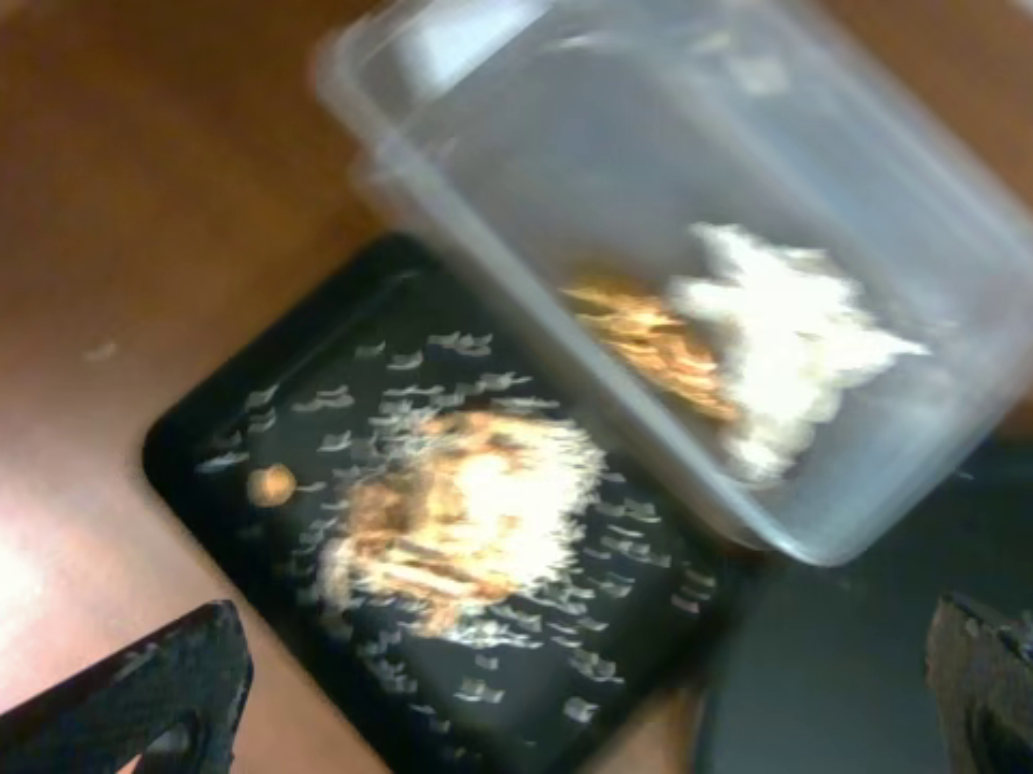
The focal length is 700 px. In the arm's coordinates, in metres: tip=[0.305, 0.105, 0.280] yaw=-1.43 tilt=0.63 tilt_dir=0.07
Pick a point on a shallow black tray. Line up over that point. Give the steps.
Shallow black tray: pixel (392, 302)
Going straight down, the gripper lands at: (566, 543)
Offset right in the image ≈ -0.099 m
Offset up in the image ≈ 0.132 m
Image right, in the arm's axes = (cos(yaw), sin(yaw)) = (cos(-1.43), sin(-1.43)) = (0.140, -0.990)
Image up, in the arm's axes = (-sin(yaw), cos(yaw)) = (0.990, 0.140)
Move = offset right * image right + offset up * image up = -0.099 * (0.140, -0.990) + 0.132 * (0.990, 0.140) = (0.117, 0.116) m
New position = tip + move = (0.305, 0.105) + (0.117, 0.116) = (0.422, 0.221) m
Distance to move = sqrt(0.117^2 + 0.116^2) = 0.165 m
Lined up before moving (within 0.02 m)? 0.165 >= 0.02, so no
